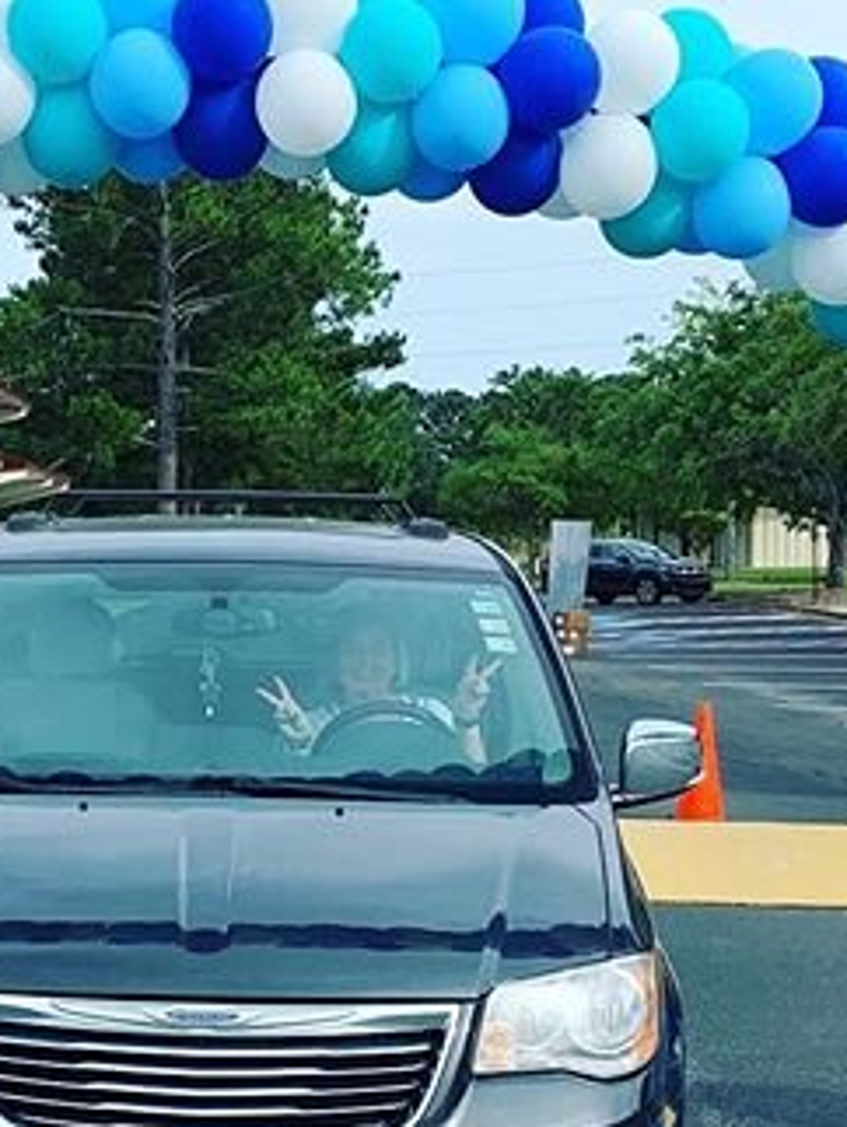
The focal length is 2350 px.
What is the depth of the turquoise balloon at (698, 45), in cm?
611.3
